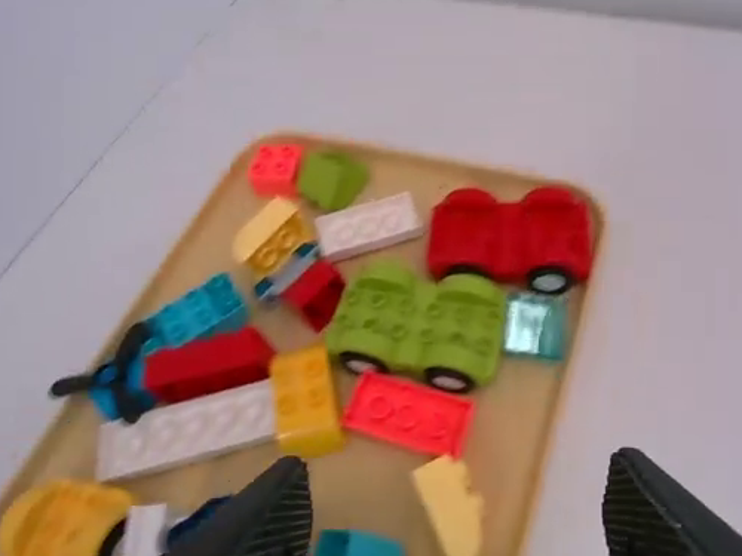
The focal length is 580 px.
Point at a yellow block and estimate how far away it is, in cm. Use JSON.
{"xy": [306, 399], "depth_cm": 30.3}
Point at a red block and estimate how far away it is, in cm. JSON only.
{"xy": [411, 412], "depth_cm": 30.1}
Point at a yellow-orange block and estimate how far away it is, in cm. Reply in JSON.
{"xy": [272, 235], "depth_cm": 35.6}
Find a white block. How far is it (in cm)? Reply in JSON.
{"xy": [371, 227], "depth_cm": 36.9}
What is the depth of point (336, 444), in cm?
30.4
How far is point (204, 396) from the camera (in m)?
0.318
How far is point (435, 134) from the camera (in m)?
0.432
